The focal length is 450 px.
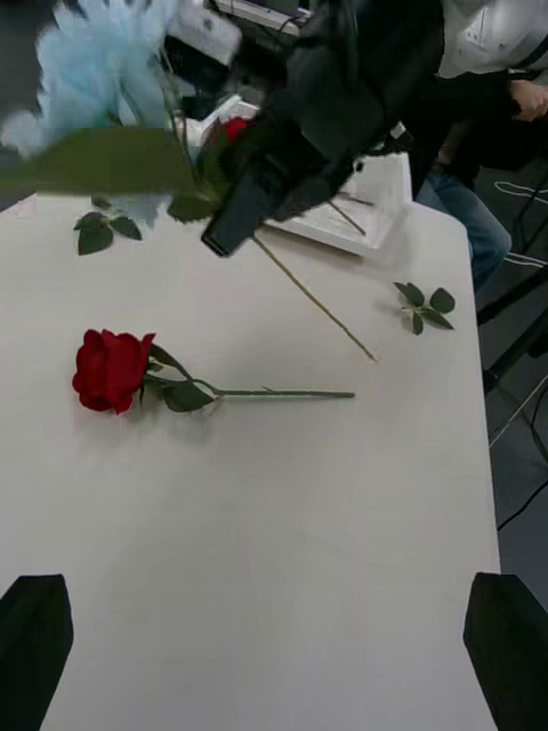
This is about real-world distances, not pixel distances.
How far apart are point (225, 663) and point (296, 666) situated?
54mm

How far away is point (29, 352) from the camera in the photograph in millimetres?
478

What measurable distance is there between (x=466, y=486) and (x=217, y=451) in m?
0.28

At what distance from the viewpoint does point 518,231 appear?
3.08 metres

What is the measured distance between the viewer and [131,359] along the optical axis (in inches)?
16.90

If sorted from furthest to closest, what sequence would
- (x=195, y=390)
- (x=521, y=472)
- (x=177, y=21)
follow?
1. (x=521, y=472)
2. (x=195, y=390)
3. (x=177, y=21)

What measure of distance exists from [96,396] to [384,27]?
14.40 inches

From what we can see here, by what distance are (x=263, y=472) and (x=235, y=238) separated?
24.9cm

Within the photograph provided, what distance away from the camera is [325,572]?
392 mm

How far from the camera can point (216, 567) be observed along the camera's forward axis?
0.37 m

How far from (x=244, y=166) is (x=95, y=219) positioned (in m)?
0.47

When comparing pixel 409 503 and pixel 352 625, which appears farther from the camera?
pixel 409 503

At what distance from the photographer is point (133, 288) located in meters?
0.59

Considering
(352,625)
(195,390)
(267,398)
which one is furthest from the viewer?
(267,398)

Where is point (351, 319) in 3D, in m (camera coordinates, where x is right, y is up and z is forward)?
(0.117, 0.068, 0.659)

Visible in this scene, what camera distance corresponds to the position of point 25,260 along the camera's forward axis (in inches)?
22.63

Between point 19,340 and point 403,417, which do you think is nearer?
point 19,340

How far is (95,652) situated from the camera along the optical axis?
313mm

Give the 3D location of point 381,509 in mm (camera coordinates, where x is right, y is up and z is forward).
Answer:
(111, -145, 449)

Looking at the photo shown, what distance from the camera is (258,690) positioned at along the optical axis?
320 millimetres

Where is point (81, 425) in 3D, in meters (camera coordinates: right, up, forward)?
(-0.184, -0.058, 0.433)

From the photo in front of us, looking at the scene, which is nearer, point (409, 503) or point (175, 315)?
point (409, 503)

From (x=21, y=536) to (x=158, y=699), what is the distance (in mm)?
161
